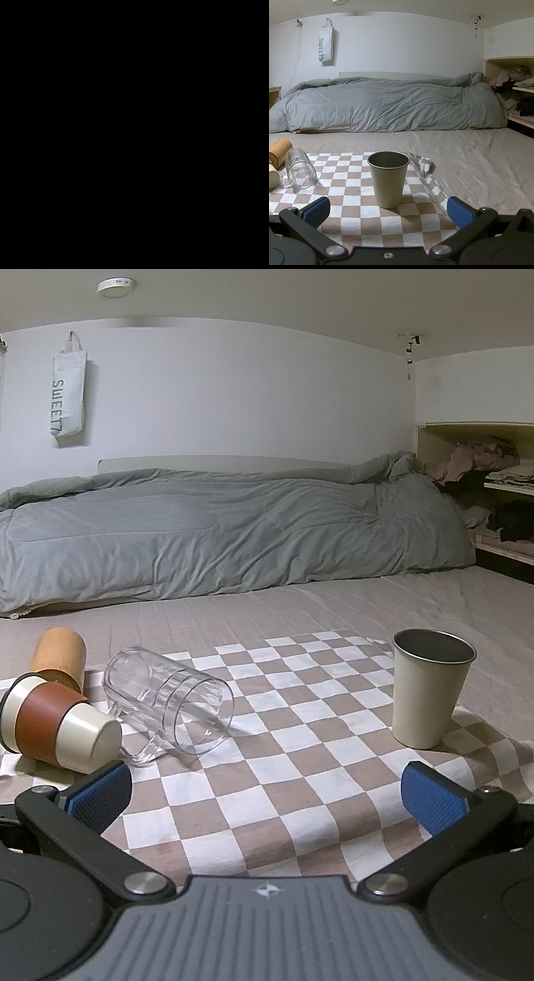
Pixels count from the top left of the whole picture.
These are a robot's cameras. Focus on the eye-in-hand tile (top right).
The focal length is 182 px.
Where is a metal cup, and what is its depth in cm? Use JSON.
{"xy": [388, 179], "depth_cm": 33.3}
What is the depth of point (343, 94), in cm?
122.8
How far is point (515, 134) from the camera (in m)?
1.113
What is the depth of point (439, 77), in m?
1.487
